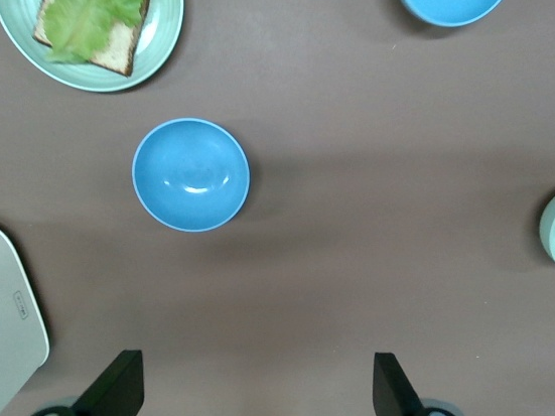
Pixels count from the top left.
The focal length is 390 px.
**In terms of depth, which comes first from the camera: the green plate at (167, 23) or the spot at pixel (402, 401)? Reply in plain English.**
The spot at pixel (402, 401) is nearer the lens.

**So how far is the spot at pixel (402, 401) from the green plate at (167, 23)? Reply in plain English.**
Somewhere around 45.7 centimetres.

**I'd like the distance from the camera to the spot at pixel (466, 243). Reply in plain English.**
Estimated at 55.2 centimetres.

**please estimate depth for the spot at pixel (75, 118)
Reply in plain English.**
Estimated at 47.9 centimetres.

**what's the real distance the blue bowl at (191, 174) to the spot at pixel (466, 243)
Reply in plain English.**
39.4 centimetres or so.

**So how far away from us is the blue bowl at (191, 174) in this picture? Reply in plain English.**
Somewhere near 48.6 centimetres.

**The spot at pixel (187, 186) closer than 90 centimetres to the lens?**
Yes

